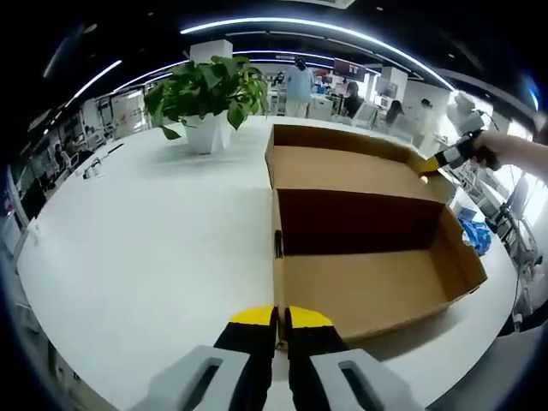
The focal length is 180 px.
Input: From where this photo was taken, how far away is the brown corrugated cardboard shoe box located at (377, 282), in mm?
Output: 204 mm from the camera.
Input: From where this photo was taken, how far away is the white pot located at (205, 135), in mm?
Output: 427 mm from the camera.
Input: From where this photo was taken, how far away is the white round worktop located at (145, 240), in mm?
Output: 239 mm from the camera.
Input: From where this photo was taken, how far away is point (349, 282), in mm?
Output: 205 mm from the camera.
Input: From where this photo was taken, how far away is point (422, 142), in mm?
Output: 2380 mm from the camera.
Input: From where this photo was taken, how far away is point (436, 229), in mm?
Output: 226 mm from the camera.
